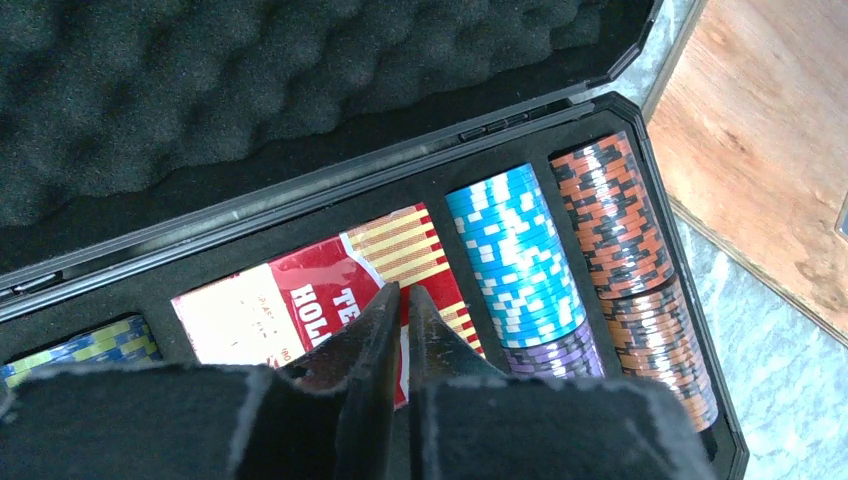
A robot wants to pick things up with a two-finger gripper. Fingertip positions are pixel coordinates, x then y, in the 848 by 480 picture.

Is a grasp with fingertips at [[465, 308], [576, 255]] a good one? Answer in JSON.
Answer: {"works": true}

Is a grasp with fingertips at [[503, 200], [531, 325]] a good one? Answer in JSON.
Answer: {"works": false, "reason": "too_narrow"}

